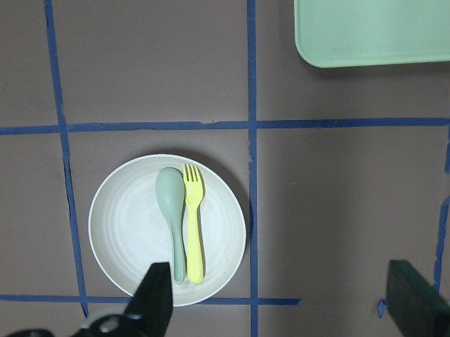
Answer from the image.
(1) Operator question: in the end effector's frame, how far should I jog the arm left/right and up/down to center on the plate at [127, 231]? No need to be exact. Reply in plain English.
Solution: Shift 18cm left and 9cm down.
